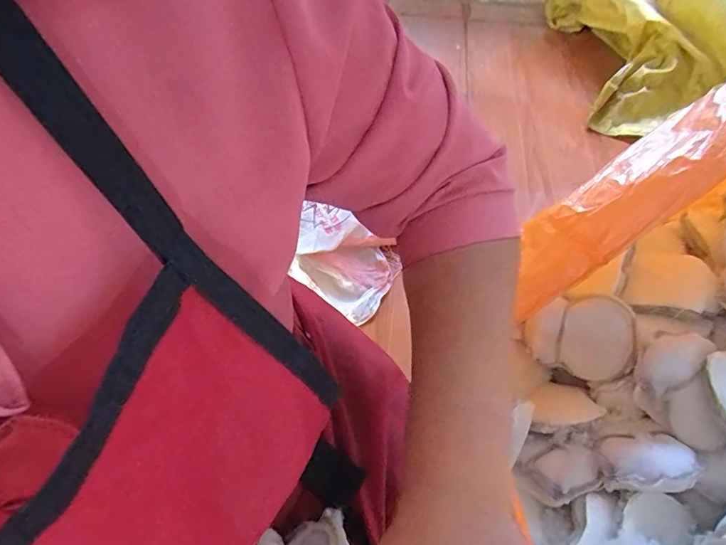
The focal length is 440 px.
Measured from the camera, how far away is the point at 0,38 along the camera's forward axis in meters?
0.118

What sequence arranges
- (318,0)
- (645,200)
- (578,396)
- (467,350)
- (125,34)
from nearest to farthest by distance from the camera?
(125,34) → (318,0) → (467,350) → (645,200) → (578,396)

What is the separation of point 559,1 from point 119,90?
186.9 cm

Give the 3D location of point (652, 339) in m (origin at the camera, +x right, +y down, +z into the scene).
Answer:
(0.433, 0.099, 0.624)

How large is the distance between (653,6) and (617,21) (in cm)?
9.6

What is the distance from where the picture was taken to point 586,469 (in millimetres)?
627

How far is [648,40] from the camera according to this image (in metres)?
1.255

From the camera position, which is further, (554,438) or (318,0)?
(554,438)

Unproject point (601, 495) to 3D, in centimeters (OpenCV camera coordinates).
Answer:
(34.2, 31.9, 60.3)

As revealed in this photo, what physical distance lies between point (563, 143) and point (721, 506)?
1202 mm

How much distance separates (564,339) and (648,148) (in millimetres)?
308

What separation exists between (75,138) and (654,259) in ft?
2.912

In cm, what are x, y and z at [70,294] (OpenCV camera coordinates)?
(-9.7, 0.8, 15.2)

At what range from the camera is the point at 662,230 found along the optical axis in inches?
34.07

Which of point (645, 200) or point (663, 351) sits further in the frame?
point (663, 351)

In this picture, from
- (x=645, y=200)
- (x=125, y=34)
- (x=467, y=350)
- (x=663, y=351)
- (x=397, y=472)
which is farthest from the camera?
(x=663, y=351)

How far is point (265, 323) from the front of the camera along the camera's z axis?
0.190 metres

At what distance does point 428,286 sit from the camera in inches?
10.94

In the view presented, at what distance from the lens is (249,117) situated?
0.174m

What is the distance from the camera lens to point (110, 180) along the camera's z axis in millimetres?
144

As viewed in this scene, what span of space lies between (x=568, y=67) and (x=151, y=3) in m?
1.682

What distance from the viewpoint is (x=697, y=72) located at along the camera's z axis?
4.321 feet

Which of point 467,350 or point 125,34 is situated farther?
point 467,350
